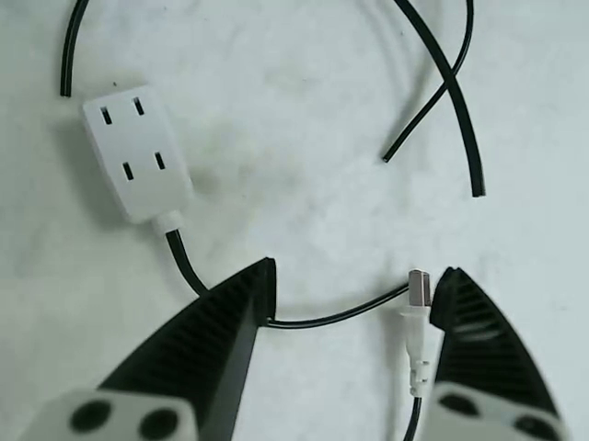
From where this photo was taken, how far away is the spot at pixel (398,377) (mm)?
Roughly 193 millimeters from the viewpoint.

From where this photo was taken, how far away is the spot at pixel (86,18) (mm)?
Roughly 178 millimeters from the viewpoint.

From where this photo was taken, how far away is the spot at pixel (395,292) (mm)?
Roughly 195 millimeters from the viewpoint.

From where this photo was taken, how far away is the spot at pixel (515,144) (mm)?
Roughly 221 millimeters from the viewpoint.

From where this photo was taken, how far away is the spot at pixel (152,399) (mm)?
Roughly 79 millimeters from the viewpoint.

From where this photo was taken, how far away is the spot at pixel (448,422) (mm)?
Roughly 74 millimeters from the viewpoint.

